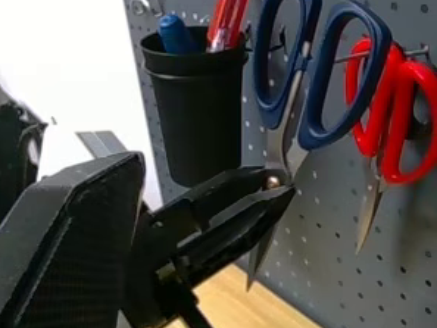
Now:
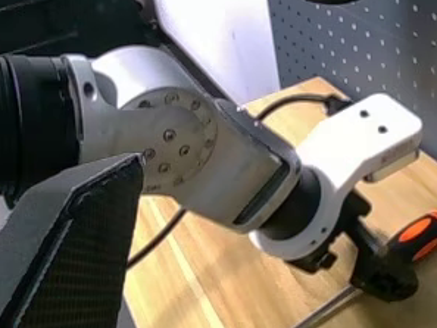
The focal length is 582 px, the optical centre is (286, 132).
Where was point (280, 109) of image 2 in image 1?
hidden
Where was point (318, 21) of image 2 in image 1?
hidden
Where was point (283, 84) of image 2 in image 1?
hidden
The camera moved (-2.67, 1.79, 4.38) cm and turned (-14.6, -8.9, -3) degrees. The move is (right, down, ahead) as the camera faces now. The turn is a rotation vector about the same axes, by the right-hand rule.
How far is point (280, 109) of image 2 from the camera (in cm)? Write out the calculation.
Match in image 1: hidden, so can't triangulate
Depth: about 63.5 cm
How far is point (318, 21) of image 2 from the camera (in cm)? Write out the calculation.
Match in image 1: hidden, so can't triangulate
Depth: about 67.7 cm
